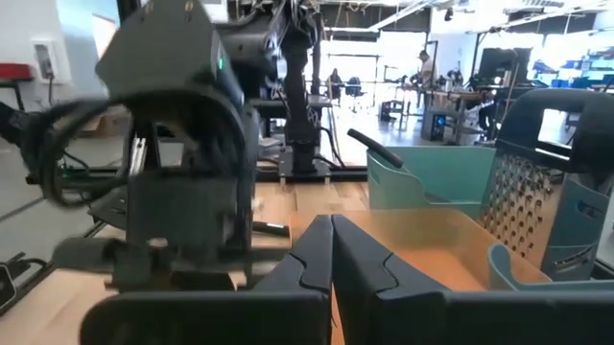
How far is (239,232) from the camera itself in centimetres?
19.5

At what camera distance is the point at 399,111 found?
4.967 meters

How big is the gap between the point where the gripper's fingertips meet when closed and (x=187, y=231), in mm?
98

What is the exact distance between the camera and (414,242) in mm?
468

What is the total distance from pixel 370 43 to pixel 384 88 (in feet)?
2.457

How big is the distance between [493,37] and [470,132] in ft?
5.789

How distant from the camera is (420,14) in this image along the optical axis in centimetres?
485.0

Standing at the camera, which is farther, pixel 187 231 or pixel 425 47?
pixel 425 47

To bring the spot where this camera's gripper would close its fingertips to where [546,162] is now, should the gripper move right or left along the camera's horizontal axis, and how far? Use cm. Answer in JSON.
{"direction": "right", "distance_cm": 23.5}

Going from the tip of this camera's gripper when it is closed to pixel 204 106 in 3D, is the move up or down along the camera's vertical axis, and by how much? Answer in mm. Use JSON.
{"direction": "up", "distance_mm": 57}

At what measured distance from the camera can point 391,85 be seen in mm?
4992

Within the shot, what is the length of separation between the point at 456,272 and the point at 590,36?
579.0 centimetres

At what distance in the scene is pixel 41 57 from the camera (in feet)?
13.503

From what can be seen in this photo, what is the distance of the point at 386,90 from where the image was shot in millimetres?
5002

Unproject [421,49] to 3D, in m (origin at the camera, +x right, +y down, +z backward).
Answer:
(1.865, -1.993, -4.918)

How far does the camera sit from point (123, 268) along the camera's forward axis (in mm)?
187

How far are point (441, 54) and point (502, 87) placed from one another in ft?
4.999

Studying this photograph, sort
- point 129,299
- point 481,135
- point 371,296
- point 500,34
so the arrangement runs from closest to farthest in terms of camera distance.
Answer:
point 129,299
point 371,296
point 481,135
point 500,34

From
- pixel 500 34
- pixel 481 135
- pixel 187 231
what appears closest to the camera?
pixel 187 231

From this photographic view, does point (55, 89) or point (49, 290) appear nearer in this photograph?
point (49, 290)

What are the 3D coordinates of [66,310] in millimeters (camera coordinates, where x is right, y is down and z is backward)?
(-264, 152, -341)

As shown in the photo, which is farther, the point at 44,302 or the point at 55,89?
the point at 55,89

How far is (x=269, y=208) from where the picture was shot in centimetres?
61.0

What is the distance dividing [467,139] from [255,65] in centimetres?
440.2

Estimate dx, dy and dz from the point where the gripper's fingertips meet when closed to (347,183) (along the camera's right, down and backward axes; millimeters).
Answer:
(93, 3, -635)

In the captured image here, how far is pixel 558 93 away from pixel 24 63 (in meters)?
5.603

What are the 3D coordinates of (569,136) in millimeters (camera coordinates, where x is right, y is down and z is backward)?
(251, -36, -292)
